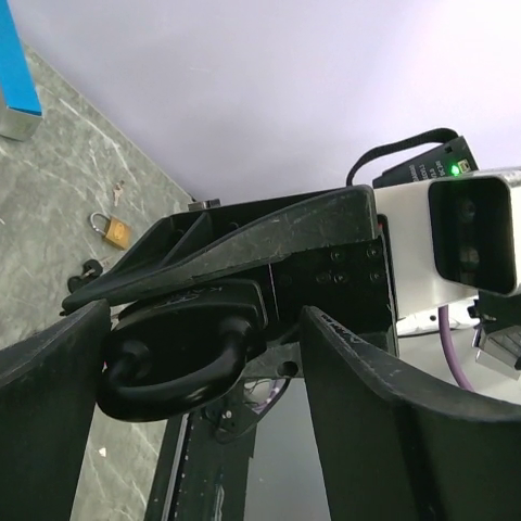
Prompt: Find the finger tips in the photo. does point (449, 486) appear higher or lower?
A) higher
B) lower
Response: B

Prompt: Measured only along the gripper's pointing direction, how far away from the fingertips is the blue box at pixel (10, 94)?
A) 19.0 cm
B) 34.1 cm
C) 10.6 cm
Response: B

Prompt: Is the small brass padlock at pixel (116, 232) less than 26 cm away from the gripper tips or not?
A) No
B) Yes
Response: A

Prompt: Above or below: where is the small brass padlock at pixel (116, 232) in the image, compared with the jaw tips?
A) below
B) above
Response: B

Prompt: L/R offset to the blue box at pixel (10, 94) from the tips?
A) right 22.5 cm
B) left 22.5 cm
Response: B

